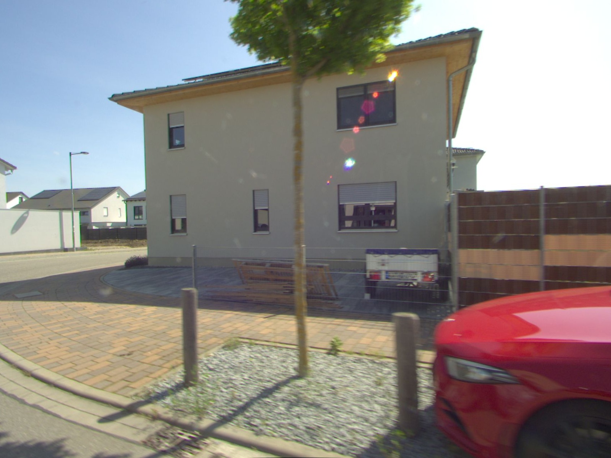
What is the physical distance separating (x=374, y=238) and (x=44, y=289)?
29.3ft

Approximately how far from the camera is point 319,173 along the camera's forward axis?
11.1m

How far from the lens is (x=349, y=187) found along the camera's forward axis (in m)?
11.0

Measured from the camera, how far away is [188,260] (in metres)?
12.8

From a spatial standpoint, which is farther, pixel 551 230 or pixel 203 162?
pixel 203 162

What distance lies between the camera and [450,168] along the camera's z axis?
33.8ft

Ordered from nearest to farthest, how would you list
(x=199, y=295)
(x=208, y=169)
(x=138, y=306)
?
(x=138, y=306) < (x=199, y=295) < (x=208, y=169)

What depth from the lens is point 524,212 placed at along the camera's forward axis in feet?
17.1

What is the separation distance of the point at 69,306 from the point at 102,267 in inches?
339

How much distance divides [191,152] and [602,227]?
11242 mm

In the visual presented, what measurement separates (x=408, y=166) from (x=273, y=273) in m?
5.35

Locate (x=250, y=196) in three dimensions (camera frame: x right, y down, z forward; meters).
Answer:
(-1.77, -0.99, 12.00)

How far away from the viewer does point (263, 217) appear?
14743 mm

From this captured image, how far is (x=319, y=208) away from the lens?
11217 mm

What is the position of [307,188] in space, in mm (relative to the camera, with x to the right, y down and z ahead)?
(76, -1185, 11364)

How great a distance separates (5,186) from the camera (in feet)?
87.4

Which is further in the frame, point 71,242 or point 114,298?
point 71,242

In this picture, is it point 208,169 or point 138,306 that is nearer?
point 138,306

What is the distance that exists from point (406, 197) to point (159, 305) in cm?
688

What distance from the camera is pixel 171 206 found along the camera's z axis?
42.7 feet

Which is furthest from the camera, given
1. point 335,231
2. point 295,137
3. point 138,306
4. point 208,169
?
point 208,169

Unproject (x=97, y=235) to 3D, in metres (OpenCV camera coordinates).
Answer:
(-23.85, 0.69, 42.25)

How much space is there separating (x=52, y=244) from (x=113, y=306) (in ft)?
68.9
